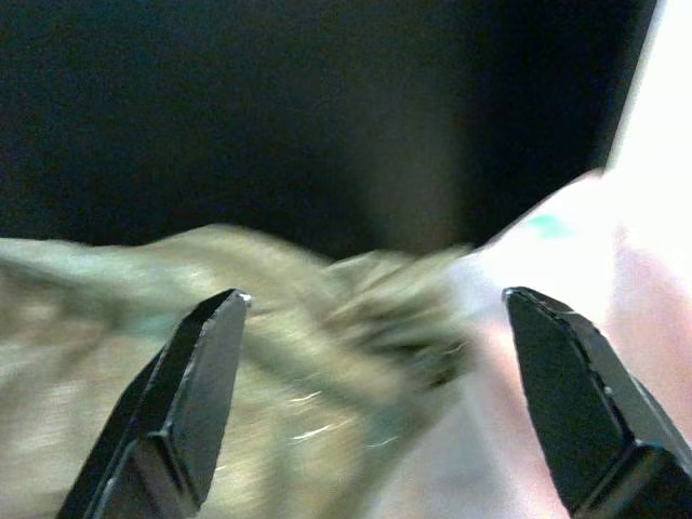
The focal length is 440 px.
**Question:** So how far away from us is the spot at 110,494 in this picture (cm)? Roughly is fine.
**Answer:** 6 cm

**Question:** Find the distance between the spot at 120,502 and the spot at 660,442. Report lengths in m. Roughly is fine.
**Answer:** 0.08 m

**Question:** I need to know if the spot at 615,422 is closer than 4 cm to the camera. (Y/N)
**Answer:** N

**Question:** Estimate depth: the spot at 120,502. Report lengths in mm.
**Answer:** 62 mm

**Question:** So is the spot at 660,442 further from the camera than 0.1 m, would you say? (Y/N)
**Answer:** N

